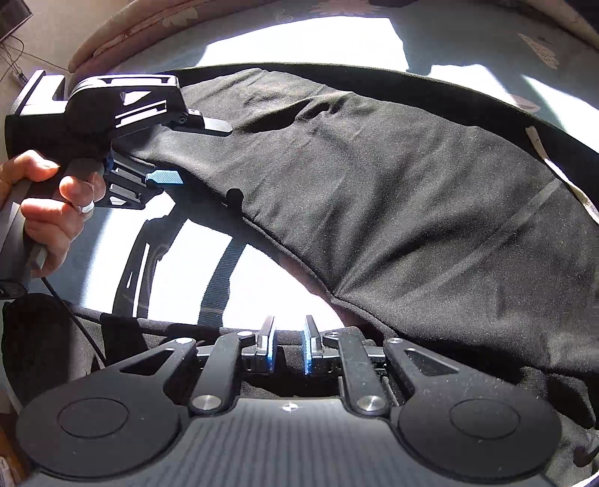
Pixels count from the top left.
What's the distance to point 324,366 from the camera position? Give it in centimetres.
=> 9.3 cm
Point 411,375 is how far from the camera? Give it in centimetres.
=> 6.6 cm
How far off is point 238,160 from whoever took this picture? Give it in centimetres.
=> 26.1 cm
From the camera, how far is point 442,321? Give it in centimetres.
=> 14.9 cm
Which of point 420,194 and point 369,136 is the camera farther from?
=> point 369,136
